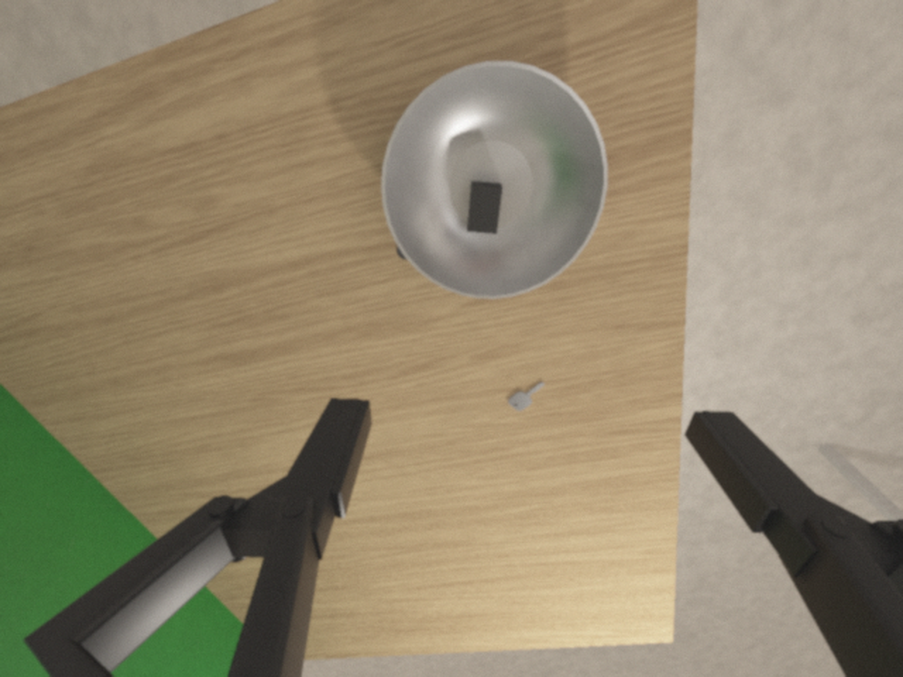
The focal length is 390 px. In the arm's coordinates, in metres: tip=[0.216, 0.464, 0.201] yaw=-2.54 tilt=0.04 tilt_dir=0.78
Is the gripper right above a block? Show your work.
Block: pixel (484, 206)
Where the gripper would land: (494, 210)
Error right in the picture ≈ -0.009 m
Error up in the picture ≈ 0.003 m
Picture right, in the arm's axes = (cos(yaw), sin(yaw)) = (cos(-2.54), sin(-2.54)) = (-0.824, -0.566)
Picture up, in the arm's axes = (-sin(yaw), cos(yaw)) = (0.566, -0.824)
Move = error right · picture right + error up · picture up = -0.009 · (-0.824, -0.566) + 0.003 · (0.566, -0.824) = (0.009, 0.003) m
Goal = tip + move = (0.216, 0.464) + (0.009, 0.003) = (0.225, 0.467) m
Distance to move = √(0.009² + 0.003²) = 0.009 m
Lined up (within 0.02 m)? 0.009 < 0.02, so yes
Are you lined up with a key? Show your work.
Key: pixel (524, 398)
Where the gripper would land: (494, 210)
Error right in the picture ≈ 0.058 m
Error up in the picture ≈ -0.239 m
Picture right, in the arm's axes = (cos(yaw), sin(yaw)) = (cos(-2.54), sin(-2.54)) = (-0.824, -0.566)
Picture up, in the arm's axes = (-sin(yaw), cos(yaw)) = (0.566, -0.824)
Move = error right · picture right + error up · picture up = 0.058 · (-0.824, -0.566) + (-0.239) · (0.566, -0.824) = (-0.183, 0.164) m
Goal = tip + move = (0.216, 0.464) + (-0.183, 0.164) = (0.033, 0.628) m
Distance to move = √((-0.183)² + 0.164²) = 0.246 m
Lined up (within 0.02 m)? 0.246 ≥ 0.02, so no
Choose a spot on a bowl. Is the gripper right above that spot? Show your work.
Bowl: pixel (510, 150)
Where the gripper would land: (494, 210)
Error right in the picture ≈ 0.011 m
Error up in the picture ≈ 0.048 m
Picture right, in the arm's axes = (cos(yaw), sin(yaw)) = (cos(-2.54), sin(-2.54)) = (-0.824, -0.566)
Picture up, in the arm's axes = (-sin(yaw), cos(yaw)) = (0.566, -0.824)
Move = error right · picture right + error up · picture up = 0.011 · (-0.824, -0.566) + 0.048 · (0.566, -0.824) = (0.018, -0.046) m
Goal = tip + move = (0.216, 0.464) + (0.018, -0.046) = (0.234, 0.418) m
Distance to move = √(0.018² + (-0.046)²) = 0.049 m
Lined up (within 0.02 m)? 0.049 ≥ 0.02, so no
